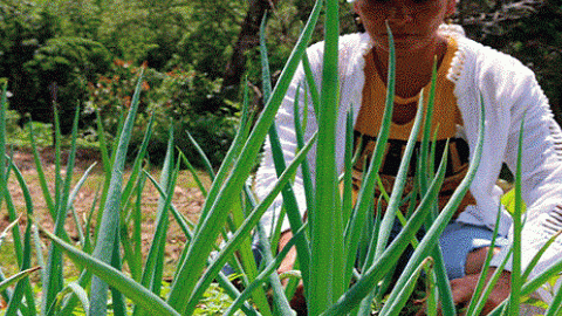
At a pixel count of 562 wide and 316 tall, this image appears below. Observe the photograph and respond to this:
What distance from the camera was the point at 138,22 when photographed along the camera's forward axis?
33.8 ft

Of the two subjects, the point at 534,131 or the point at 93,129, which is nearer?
the point at 534,131

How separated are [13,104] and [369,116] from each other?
8.15 metres

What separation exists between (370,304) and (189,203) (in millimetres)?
4220

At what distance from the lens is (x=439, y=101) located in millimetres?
2018

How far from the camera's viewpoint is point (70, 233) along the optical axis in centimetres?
406

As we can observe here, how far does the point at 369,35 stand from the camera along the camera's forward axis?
2.04m

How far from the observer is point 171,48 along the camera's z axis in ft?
33.2

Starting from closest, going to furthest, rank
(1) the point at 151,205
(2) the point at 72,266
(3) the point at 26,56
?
(2) the point at 72,266 < (1) the point at 151,205 < (3) the point at 26,56

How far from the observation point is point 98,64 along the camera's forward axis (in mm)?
9693

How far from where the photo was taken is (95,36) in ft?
33.8

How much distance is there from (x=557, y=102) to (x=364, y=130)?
680cm

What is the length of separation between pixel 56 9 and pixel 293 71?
33.9ft

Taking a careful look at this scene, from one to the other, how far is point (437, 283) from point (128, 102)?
23.8ft

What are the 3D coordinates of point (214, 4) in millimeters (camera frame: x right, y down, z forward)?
(-920, -2138, 9648)

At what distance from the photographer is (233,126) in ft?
22.4

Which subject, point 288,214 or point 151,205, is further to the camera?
point 151,205

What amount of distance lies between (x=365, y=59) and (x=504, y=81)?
41 cm

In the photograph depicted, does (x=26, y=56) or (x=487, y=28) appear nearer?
(x=487, y=28)

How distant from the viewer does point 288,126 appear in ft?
6.45

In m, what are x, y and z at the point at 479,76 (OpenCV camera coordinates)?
(0.56, -0.23, 1.98)

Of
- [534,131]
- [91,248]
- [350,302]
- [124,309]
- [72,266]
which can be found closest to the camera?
[350,302]

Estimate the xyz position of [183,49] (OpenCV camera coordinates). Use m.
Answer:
(-1.38, -1.53, 9.82)
